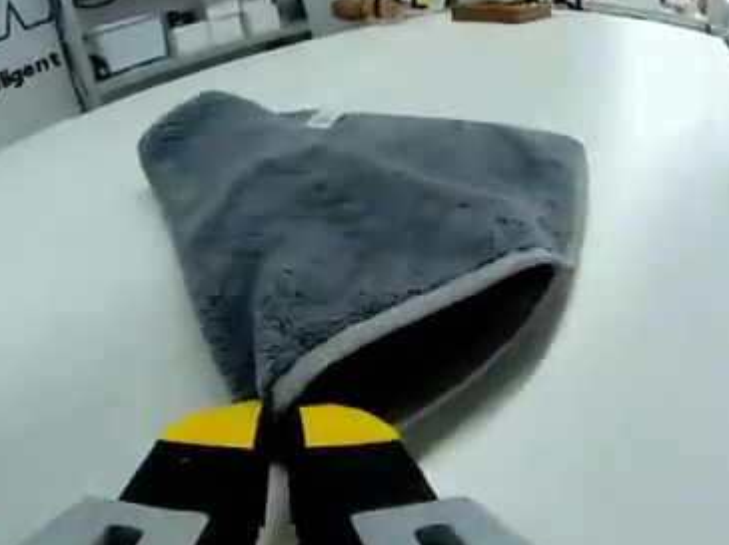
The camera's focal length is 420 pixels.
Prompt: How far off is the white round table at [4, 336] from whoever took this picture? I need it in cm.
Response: 20 cm, roughly.

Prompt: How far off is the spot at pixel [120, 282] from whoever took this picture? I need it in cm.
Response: 24 cm, roughly.

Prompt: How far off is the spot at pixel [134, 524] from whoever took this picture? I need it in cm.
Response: 6 cm, roughly.

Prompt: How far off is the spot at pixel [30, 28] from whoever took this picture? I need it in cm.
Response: 152 cm, roughly.

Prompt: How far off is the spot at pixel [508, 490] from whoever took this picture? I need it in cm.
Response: 13 cm, roughly.

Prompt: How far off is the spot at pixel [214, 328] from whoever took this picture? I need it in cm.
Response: 17 cm, roughly.

